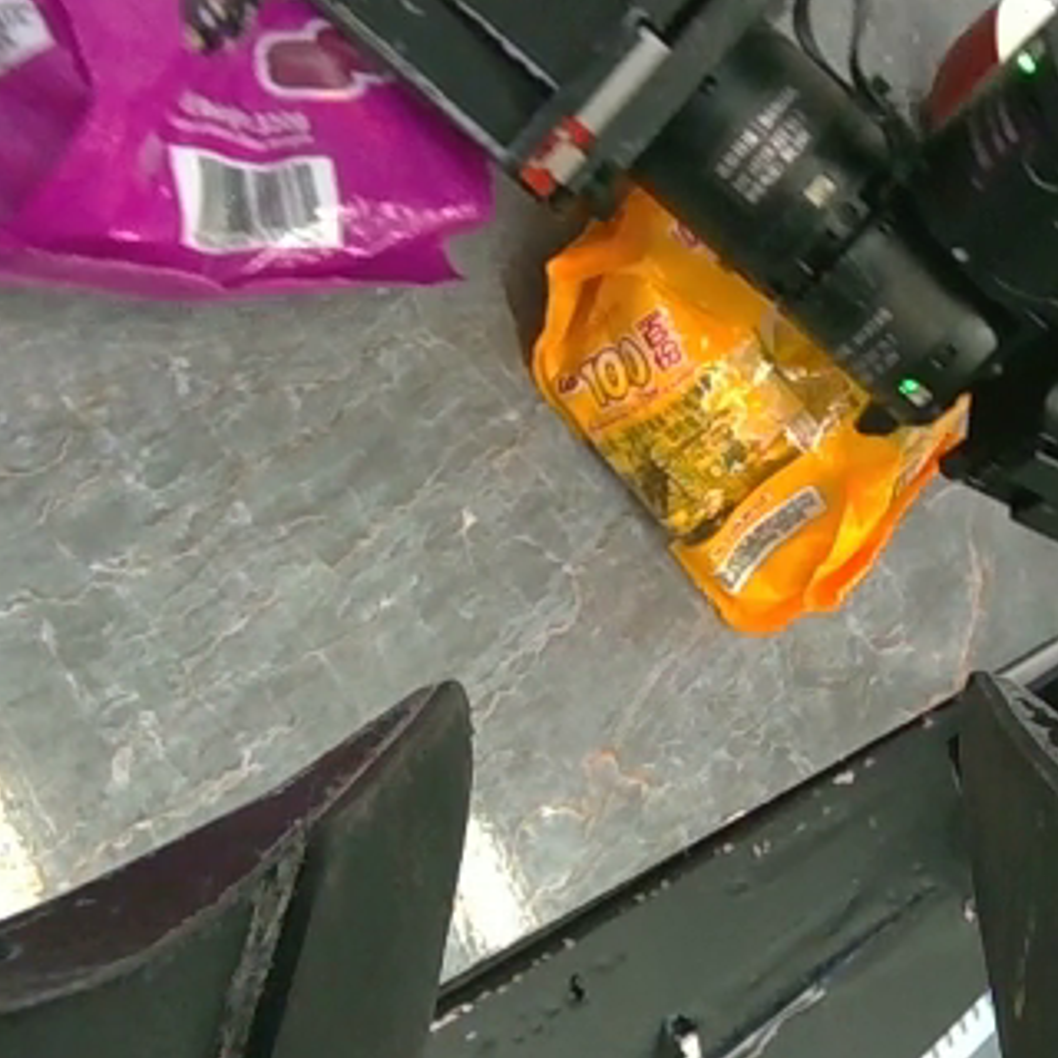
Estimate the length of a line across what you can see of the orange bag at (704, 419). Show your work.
Real span ≈ 13.6 cm
Edge pixels: (545, 312), (882, 540)
Span in the image = √((882 - 545)² + (540 - 312)²) = 407 px
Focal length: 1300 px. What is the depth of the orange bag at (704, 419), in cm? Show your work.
Distance = focal length × real span / span in the image = 1300 × 13.6 / 407 = 43.4 cm
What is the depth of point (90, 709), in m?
0.305
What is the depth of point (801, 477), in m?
0.439
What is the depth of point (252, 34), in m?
0.316
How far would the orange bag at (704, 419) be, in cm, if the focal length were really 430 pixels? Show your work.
Distance = focal length × real span / span in the image = 430 × 13.6 / 407 = 14.4 cm
